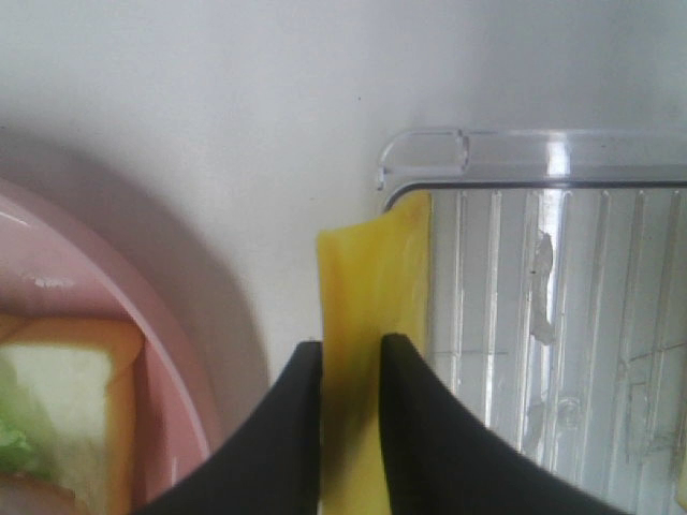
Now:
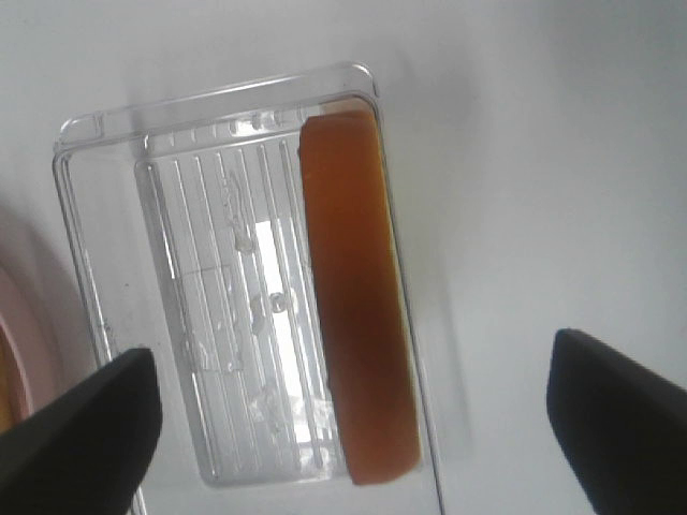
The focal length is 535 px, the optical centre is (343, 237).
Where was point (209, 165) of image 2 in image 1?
[517, 209]
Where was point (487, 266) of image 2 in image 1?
out of view
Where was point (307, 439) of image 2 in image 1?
out of view
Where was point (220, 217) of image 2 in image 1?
[513, 285]
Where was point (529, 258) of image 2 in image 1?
out of view
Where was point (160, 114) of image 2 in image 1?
[461, 122]
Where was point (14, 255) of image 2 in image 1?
[183, 290]
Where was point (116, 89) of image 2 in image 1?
[401, 73]
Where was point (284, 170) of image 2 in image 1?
[631, 234]
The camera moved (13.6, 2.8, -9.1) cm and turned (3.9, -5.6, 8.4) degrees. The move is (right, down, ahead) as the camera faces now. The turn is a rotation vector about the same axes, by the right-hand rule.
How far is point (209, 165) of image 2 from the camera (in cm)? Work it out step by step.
Match in image 1: (517, 209)
Lens distortion: small
With the camera's turn undone = (517, 209) rotated by (-3.9, 5.6, -8.4) degrees = (573, 215)
Disparity in x = 573 − 209 = 364 px
Pixels from centre = 573 − 343 = 230 px
Depth = (focal length × move right − pixels from centre × move ahead) ÷ disparity = (535 × 13.6 − 230 × (-9.1)) ÷ 364 = (7276 − (-2093)) ÷ 364 = 9369 ÷ 364 = 25.7 cm
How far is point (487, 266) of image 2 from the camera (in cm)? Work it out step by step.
Match in image 1: out of view, so can't triangulate
Depth by eye ≈ 24.9 cm
